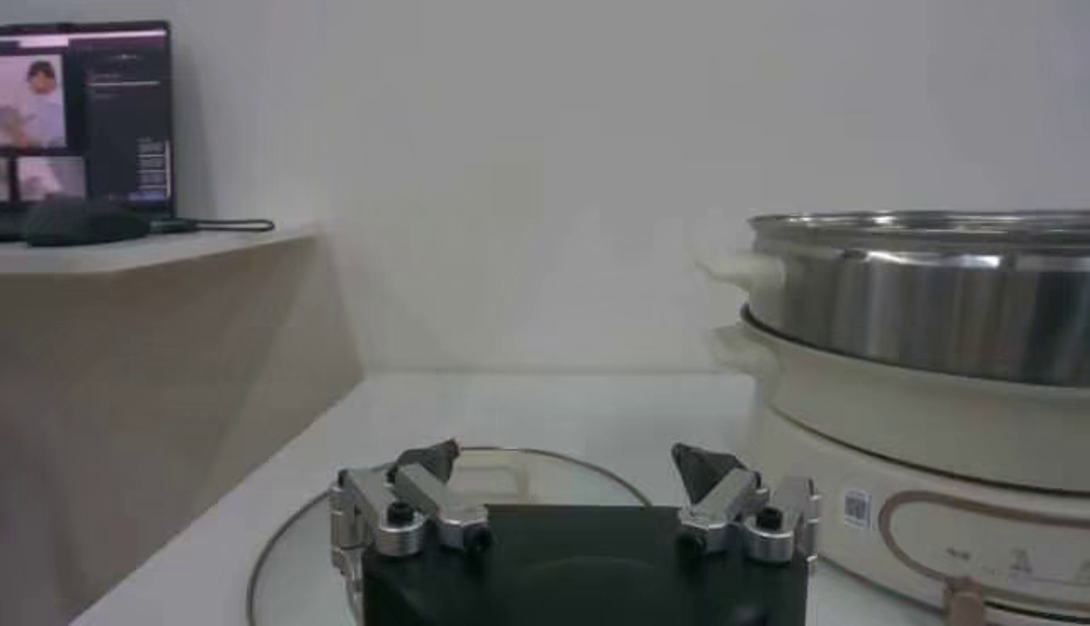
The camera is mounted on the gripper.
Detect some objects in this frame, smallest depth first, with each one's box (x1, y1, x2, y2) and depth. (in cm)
- stainless steel steamer pot: [702, 211, 1090, 388]; 27.2 cm
- white electric cooker: [700, 213, 1090, 626]; 29.4 cm
- black computer mouse: [24, 197, 150, 247]; 47.3 cm
- black laptop: [0, 22, 175, 242]; 71.9 cm

